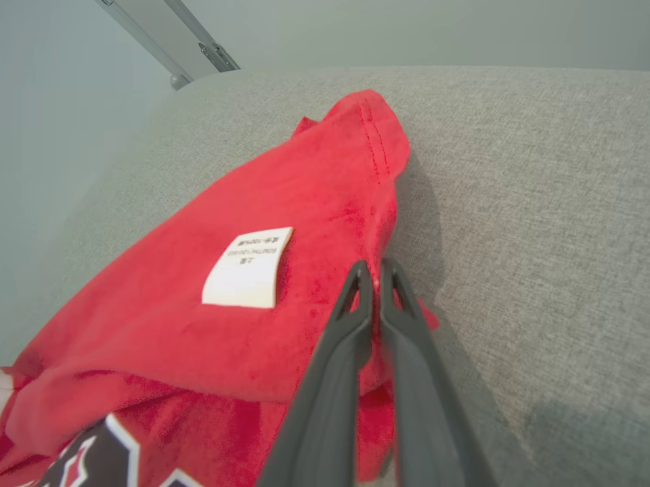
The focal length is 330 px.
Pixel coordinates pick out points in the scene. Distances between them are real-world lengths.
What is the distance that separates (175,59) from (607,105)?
0.956 m

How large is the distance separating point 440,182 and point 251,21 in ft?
2.311

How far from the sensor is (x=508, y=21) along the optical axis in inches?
15.40

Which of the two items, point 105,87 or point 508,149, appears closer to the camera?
point 508,149

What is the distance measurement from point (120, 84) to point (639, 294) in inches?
38.19

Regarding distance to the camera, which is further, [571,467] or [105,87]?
[105,87]

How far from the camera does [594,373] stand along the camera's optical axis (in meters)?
0.096

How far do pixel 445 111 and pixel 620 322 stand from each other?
140 millimetres

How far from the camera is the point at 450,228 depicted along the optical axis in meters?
0.146

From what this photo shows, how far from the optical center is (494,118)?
17.0 cm

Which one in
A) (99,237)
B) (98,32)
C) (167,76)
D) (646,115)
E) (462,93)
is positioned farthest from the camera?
(167,76)

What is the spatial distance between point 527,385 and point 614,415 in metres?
0.025

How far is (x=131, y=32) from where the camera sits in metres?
0.767

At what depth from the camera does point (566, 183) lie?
0.133 meters

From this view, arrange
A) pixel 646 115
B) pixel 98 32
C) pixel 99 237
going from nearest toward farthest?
1. pixel 646 115
2. pixel 99 237
3. pixel 98 32

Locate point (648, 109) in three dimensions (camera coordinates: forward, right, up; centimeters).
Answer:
(13.3, 14.9, 6.2)

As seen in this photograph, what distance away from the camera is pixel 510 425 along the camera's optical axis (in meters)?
0.101

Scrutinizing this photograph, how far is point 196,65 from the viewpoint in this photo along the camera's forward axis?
2.940ft

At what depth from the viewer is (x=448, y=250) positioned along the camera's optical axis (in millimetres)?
141

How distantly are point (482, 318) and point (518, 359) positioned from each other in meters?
0.019

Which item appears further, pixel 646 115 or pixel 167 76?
pixel 167 76

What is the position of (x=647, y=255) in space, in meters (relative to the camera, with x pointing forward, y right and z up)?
(0.105, 0.116, -0.004)

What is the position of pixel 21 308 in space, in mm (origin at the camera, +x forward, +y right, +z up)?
(313, -268, -58)
